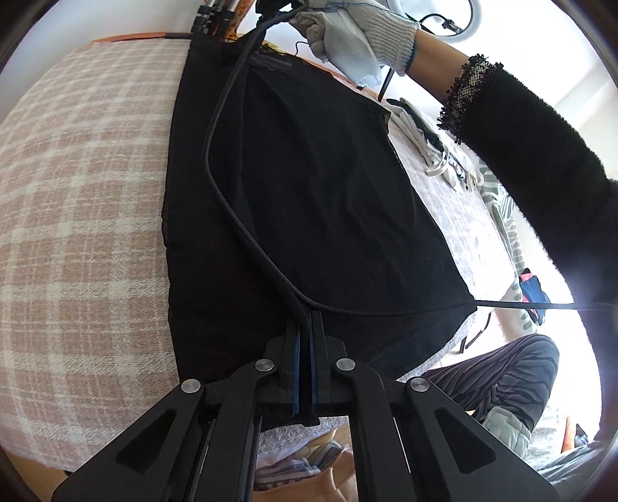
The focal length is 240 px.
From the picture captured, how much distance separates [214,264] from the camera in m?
0.13

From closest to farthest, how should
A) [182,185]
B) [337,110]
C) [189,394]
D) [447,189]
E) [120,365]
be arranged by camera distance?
[189,394]
[120,365]
[182,185]
[337,110]
[447,189]

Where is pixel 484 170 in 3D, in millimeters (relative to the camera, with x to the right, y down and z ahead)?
(722, -344, 709)

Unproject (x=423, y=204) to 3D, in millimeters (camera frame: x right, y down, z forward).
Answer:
(164, -71, 295)

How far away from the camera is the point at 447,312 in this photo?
0.718ft

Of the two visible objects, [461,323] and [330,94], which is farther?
[330,94]

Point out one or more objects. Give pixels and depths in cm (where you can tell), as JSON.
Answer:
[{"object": "pink-and-cream checked blanket", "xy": [77, 193]}, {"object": "black garment", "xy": [309, 185], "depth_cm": 19.3}]

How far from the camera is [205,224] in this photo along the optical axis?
0.446 ft

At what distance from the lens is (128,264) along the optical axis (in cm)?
10.7

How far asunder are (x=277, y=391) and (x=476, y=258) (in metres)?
0.44

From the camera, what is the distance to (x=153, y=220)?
0.12m

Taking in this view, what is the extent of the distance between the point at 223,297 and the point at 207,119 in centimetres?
15.6

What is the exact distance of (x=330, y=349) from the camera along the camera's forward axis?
91 mm

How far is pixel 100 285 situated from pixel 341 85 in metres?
0.51

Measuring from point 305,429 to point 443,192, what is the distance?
452 millimetres

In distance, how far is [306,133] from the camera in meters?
0.23

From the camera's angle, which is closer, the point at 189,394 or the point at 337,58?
the point at 189,394

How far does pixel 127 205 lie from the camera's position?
0.390ft
